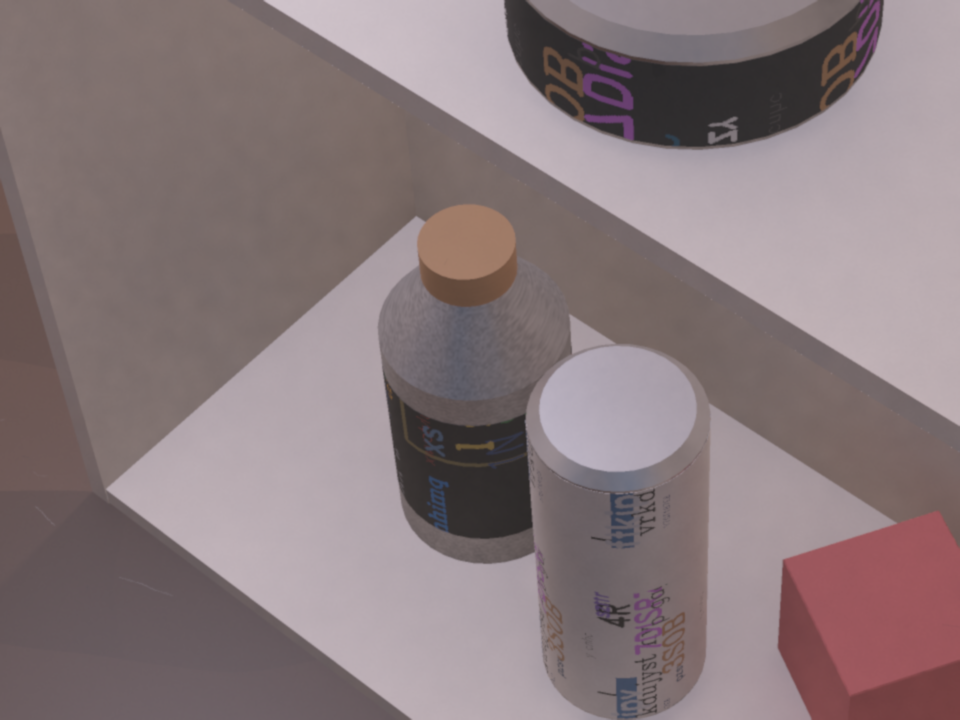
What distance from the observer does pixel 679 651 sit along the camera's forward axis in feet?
2.728

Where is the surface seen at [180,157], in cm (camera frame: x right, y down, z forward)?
(-9.6, -6.5, 85.8)

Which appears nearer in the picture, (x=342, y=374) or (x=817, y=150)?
(x=817, y=150)

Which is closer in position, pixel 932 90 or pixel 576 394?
pixel 932 90

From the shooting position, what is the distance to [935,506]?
874 mm

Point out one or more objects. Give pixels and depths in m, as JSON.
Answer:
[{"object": "bottle", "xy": [468, 382], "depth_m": 0.824}]

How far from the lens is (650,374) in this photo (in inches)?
30.44

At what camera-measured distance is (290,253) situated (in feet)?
3.082

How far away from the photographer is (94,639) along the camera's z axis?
0.897 metres

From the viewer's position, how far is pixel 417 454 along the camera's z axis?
33.89 inches

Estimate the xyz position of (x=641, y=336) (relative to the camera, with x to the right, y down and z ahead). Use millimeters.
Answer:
(56, -8, 936)

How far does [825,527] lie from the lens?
89.8 cm

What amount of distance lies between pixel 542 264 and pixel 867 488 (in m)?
0.143

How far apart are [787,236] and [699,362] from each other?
351 millimetres

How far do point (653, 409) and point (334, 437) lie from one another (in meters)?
0.196

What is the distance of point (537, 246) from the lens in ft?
3.103

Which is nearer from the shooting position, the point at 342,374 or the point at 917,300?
the point at 917,300

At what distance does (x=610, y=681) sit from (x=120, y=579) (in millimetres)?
182
